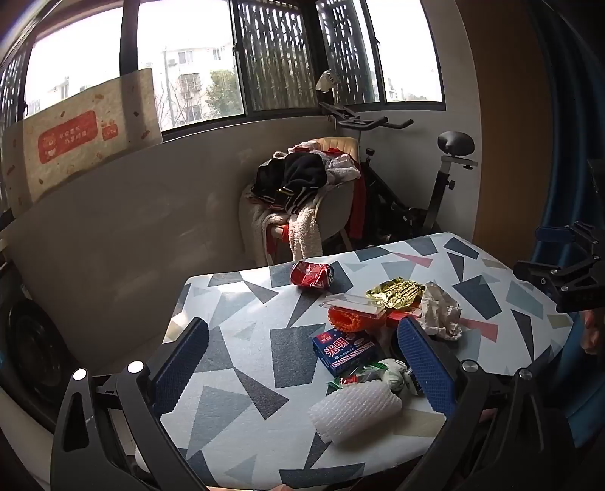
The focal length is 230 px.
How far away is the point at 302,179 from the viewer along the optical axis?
3.181ft

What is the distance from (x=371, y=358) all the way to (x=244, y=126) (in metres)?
1.302

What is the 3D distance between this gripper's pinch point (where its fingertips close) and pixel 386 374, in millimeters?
265

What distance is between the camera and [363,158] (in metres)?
1.352

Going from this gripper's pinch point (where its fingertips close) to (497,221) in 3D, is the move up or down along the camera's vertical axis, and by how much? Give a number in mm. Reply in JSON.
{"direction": "up", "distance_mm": 143}

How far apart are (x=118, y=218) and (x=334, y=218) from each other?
1058mm

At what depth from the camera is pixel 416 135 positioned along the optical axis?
1200 millimetres

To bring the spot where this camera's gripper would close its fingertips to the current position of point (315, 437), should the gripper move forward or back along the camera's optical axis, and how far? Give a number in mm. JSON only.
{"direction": "forward", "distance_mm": 129}

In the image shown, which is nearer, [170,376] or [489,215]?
[170,376]

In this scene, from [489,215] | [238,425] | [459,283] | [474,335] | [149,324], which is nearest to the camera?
[238,425]

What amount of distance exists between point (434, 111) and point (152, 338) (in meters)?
2.210

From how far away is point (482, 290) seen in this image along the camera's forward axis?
44.6 cm

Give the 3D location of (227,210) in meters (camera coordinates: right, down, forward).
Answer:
(-0.418, -0.235, 1.275)

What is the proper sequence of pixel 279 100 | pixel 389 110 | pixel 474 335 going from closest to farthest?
pixel 474 335 → pixel 389 110 → pixel 279 100

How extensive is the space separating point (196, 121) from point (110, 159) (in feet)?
1.858

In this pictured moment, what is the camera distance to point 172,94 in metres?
0.981

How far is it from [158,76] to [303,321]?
1.494 meters

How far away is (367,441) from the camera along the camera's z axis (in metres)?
0.240

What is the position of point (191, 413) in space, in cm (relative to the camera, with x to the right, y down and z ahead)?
(-19.2, 28.4, 30.1)

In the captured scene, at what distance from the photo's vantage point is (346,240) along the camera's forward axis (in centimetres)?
132.8

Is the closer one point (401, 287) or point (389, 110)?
point (401, 287)

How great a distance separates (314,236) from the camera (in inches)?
38.30

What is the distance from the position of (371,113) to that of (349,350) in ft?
5.209

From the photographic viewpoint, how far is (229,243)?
1.343 m

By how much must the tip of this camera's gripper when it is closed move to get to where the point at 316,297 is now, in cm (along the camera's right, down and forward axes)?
(3.9, 7.6, 42.5)

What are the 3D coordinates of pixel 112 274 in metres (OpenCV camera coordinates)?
(-0.965, 0.119, 0.899)
